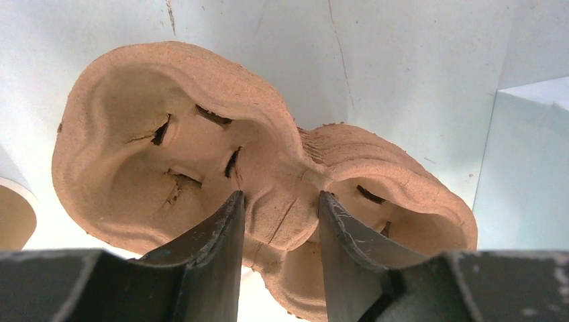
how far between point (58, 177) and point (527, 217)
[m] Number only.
0.36
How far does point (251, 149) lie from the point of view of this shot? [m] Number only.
0.15
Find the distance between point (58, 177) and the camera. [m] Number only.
0.13
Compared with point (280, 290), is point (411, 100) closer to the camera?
no
